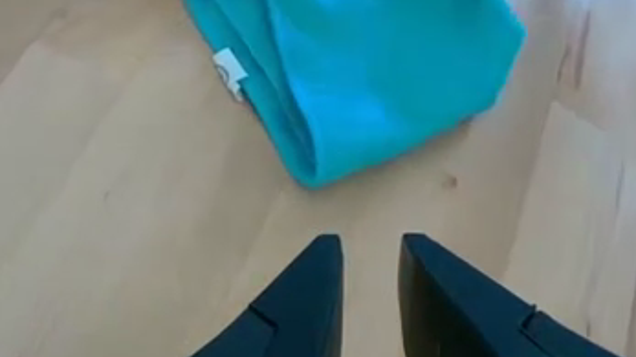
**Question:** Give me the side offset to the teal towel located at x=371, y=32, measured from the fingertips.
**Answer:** right 2.3 centimeters

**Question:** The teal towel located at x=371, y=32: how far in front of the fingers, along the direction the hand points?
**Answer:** 25.7 centimeters

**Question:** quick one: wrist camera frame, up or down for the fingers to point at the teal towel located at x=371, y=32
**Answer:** up

